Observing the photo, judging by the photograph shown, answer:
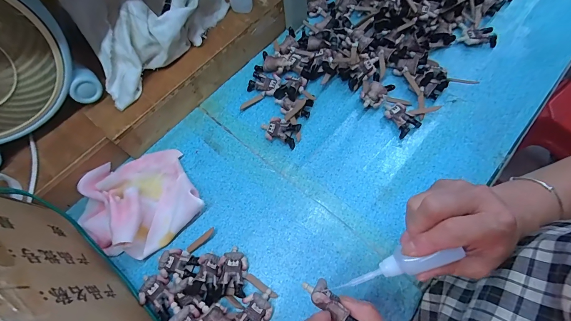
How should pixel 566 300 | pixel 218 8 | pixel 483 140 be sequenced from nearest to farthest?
pixel 566 300, pixel 483 140, pixel 218 8

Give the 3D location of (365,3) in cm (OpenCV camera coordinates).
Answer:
(14.5, -28.5, 52.0)

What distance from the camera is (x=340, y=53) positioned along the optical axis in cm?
47.3

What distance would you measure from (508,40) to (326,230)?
45.4 centimetres

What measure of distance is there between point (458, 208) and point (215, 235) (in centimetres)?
28.9

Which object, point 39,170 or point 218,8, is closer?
point 39,170

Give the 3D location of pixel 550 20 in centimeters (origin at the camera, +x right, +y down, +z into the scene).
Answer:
(47.5, -25.1, 51.4)

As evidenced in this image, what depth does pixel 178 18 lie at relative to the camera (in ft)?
1.252

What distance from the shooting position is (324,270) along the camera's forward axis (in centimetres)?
36.3

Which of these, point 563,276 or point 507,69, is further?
point 507,69

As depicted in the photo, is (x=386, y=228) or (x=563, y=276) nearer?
(x=563, y=276)

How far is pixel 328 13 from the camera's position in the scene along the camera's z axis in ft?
1.719

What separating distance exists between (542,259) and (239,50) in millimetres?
454

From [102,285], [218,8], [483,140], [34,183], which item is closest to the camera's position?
[102,285]

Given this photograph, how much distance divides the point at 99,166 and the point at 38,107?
0.332 feet

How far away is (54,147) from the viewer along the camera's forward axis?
38.3cm

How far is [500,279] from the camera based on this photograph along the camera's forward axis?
242mm

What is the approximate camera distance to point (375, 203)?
1.289 ft

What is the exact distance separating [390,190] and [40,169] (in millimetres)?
469

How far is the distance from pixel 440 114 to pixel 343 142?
159mm

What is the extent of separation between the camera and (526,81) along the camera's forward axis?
0.462 m

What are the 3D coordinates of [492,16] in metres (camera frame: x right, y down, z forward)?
(0.374, -0.260, 0.516)

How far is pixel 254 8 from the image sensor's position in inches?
18.59
